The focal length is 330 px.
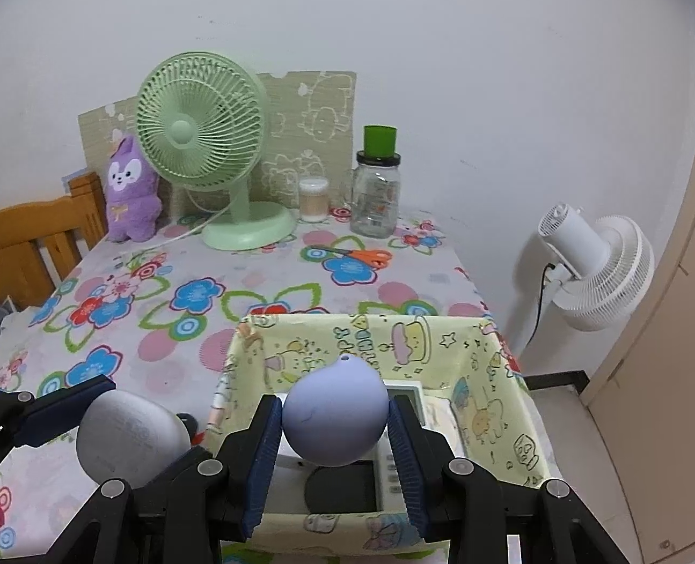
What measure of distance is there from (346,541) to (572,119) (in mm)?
843

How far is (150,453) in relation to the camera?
9.4 centimetres

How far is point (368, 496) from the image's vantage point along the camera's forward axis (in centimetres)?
19.3

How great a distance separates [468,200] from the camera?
0.682 metres

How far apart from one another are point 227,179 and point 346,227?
0.761ft

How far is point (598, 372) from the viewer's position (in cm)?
100.9

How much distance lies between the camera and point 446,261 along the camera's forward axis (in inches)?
20.08

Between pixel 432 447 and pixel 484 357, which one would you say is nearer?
pixel 432 447

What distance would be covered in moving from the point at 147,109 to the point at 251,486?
1.606 ft

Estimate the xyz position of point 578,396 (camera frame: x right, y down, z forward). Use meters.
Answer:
(1.015, 0.459, 1.114)

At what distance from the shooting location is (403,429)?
0.309ft

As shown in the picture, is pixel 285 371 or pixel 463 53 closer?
pixel 285 371

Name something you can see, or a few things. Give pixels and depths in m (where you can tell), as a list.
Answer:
- green fan (200, 131): 0.366 m
- yellow fabric basket (498, 410): 0.198 m
- white remote (420, 395): 0.252 m
- glass jar (376, 190)
- purple plush toy (131, 190): 0.509 m

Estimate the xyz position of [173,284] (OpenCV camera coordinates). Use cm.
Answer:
(-25.4, -0.1, 43.7)

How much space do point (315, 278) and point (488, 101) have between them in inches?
19.81

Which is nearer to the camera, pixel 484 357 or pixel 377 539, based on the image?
pixel 377 539

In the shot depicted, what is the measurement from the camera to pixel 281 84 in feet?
1.736

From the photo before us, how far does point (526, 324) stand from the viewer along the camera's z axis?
0.904m
